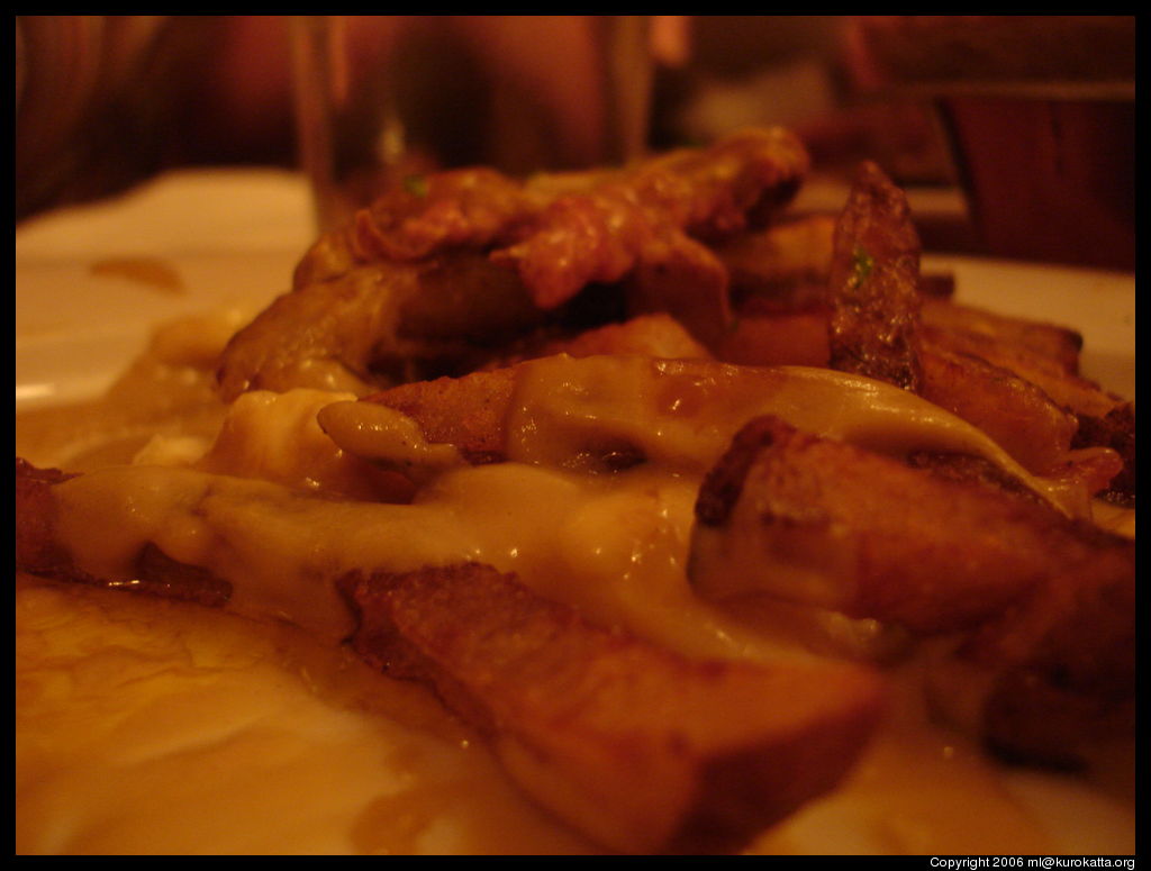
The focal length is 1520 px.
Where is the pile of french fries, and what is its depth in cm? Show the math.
Location: (701, 396)
Edges: (16, 469), (1129, 558)
Apparent size = sqrt((1129 - 16)^2 + (558 - 469)^2) = 1117 px
Real size: about 14.0 cm
Distance from the camera = focal length * real size / apparent size = 1520 * 14.0 / 1117 = 19.1 cm
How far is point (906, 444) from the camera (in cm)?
18.8
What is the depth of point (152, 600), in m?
0.20
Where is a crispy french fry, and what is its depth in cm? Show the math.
Location: (618, 711)
Edges: (361, 624), (830, 785)
Apparent size = sqrt((830 - 361)^2 + (785 - 624)^2) = 496 px
Real size: about 5.0 cm
Distance from the camera = focal length * real size / apparent size = 1520 * 5.0 / 496 = 15.3 cm
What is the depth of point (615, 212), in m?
0.25
